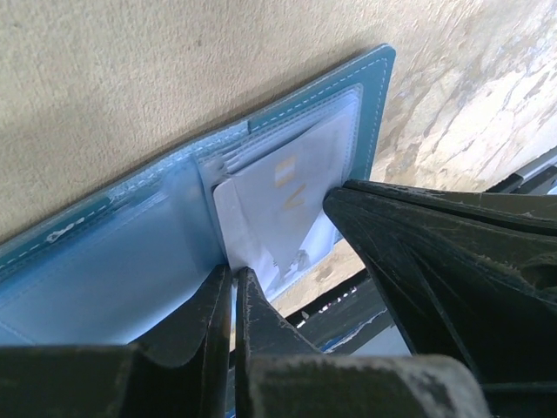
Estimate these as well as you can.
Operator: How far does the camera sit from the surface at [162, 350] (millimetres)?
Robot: Depth: 69 millimetres.
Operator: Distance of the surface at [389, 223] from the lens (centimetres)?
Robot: Around 13.0 centimetres.
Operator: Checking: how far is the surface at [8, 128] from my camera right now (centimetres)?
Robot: Around 7.6 centimetres.
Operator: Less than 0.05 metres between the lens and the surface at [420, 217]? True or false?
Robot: False.
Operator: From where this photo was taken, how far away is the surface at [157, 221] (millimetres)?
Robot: 112 millimetres.
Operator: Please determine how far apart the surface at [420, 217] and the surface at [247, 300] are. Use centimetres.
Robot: Around 6.2 centimetres.
